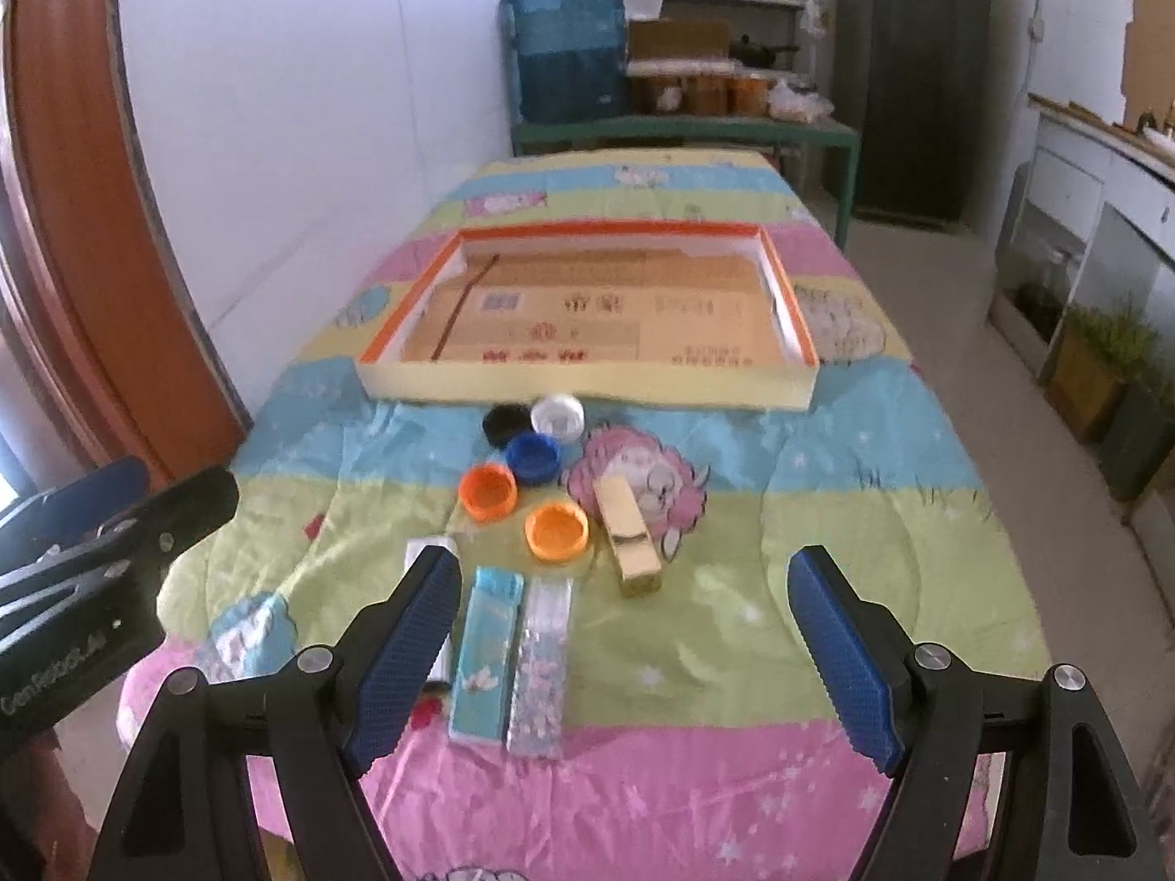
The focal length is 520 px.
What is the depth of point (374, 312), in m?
0.423
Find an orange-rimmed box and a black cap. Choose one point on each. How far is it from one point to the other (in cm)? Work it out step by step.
Orange-rimmed box: pixel (653, 312), depth ≈ 38.9 cm
Black cap: pixel (505, 421), depth ≈ 29.9 cm
Offset in the image plane ≈ 12.4 cm
Depth offset = 38.9 - 29.9 = 9.0 cm
Distance = √(offset in the image plane² + depth offset²) = √(12.4² + 9.0²) = 15.3 cm
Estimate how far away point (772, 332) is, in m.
0.372
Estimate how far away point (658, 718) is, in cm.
18.0
